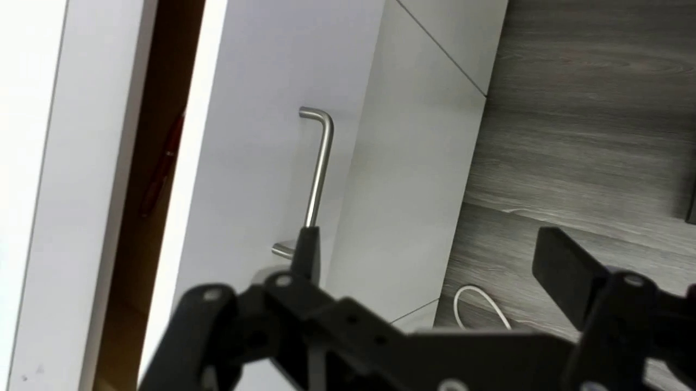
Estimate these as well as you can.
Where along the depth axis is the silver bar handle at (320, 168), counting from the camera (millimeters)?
276 mm
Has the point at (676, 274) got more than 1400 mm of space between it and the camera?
No
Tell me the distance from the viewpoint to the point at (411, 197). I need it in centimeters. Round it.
64 cm
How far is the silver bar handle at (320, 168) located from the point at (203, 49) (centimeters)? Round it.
10 cm
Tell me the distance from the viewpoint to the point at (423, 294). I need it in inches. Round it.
32 in
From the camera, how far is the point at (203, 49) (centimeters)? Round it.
23 cm
